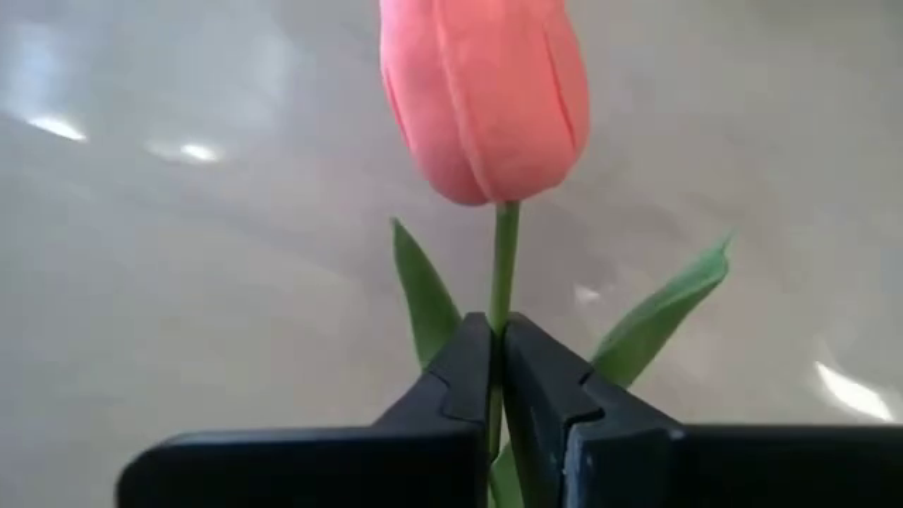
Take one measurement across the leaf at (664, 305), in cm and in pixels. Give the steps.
Real size ~ 1.2 cm
Endpoints: (653, 295), (682, 321)
Size in the image = sqrt((682 - 653)**2 + (321 - 295)**2) = 39 px
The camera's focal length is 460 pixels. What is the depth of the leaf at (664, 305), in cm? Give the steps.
Depth = focal length * real size / size in the image = 460 * 1.2 / 39 = 14.2 cm
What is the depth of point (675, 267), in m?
0.149
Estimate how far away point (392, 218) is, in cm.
15.6
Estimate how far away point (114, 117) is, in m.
0.160
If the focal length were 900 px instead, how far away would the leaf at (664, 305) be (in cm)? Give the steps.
Depth = focal length * real size / size in the image = 900 * 1.2 / 39 = 27.7 cm
